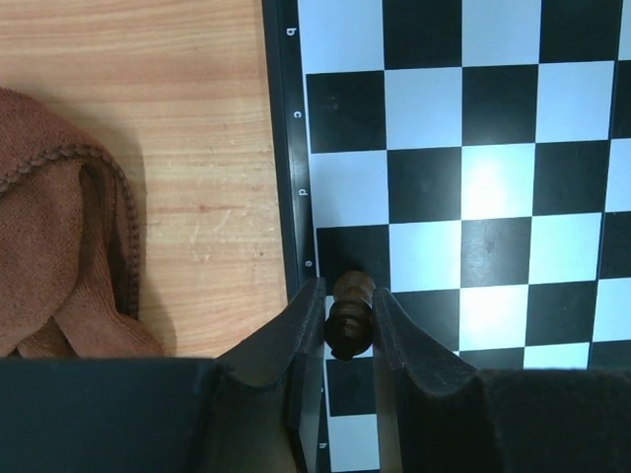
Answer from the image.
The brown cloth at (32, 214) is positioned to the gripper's left.
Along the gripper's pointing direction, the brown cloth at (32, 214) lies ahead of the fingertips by 2.6 cm.
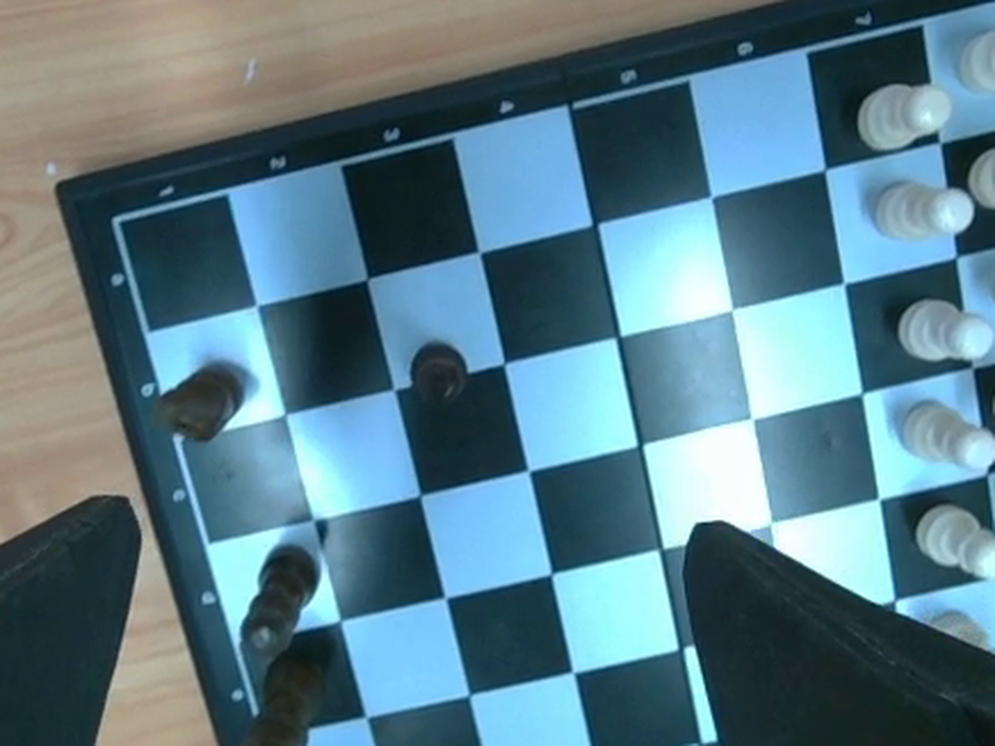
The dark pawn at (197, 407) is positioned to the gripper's left.
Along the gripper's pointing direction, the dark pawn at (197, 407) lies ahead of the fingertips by 7.6 cm.
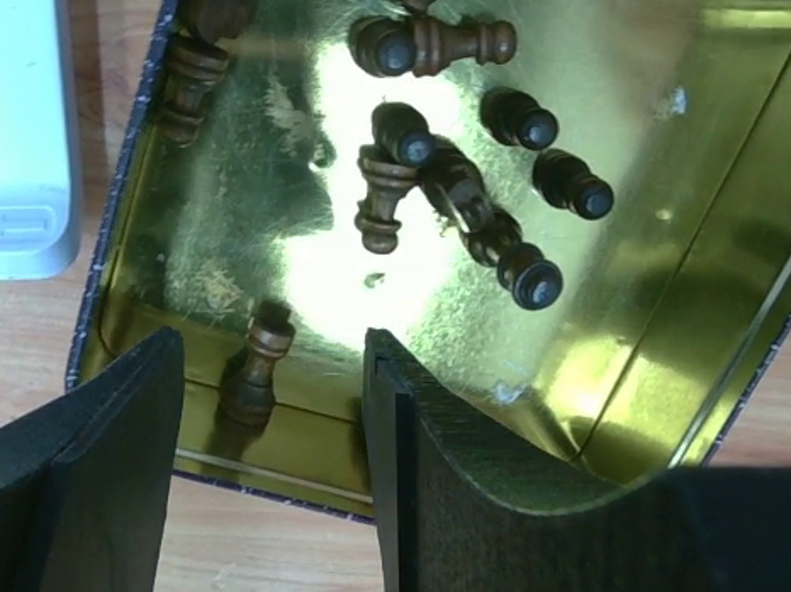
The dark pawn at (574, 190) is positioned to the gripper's right.
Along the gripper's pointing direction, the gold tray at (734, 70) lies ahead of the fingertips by 9.6 cm.
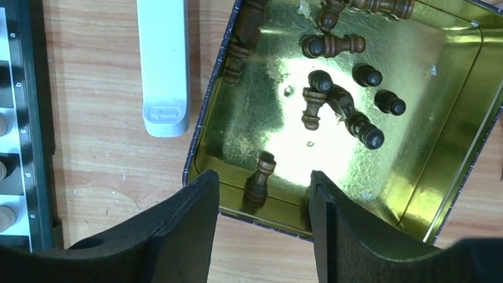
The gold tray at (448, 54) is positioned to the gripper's right.
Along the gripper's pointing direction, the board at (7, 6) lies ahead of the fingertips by 12.2 cm.
